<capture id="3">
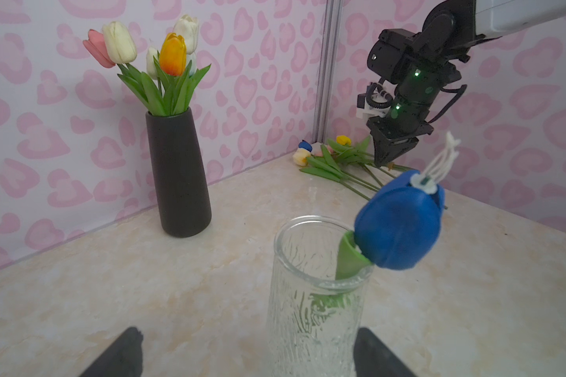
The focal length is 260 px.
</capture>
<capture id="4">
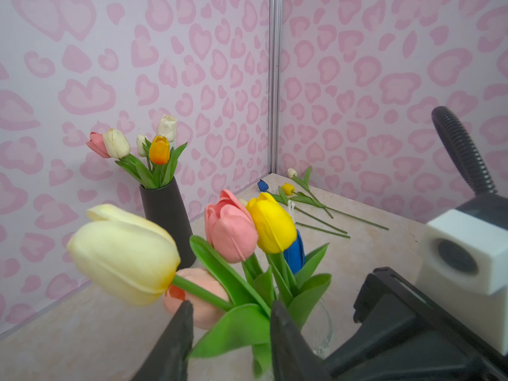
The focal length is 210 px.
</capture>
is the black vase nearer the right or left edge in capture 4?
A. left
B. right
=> A
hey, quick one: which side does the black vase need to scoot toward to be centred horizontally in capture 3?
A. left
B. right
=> B
